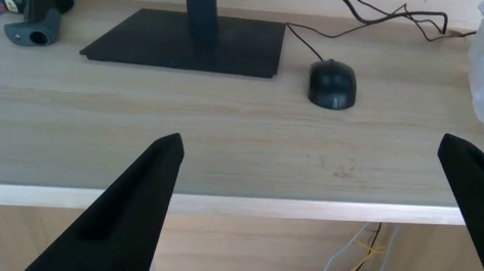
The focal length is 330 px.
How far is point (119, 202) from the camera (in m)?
0.09
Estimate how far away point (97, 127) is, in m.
0.26
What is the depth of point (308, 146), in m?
0.27
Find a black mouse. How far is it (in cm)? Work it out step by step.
Pixel: (331, 94)
Edge pixels: (310, 83), (355, 86)
Span in the image = √((355 − 310)² + (86 − 83)²) = 45 px
Real span ≈ 4.5 cm
Distance from the camera = focal length × real span ÷ span in the image = 330 × 4.5 ÷ 45 = 33.0 cm
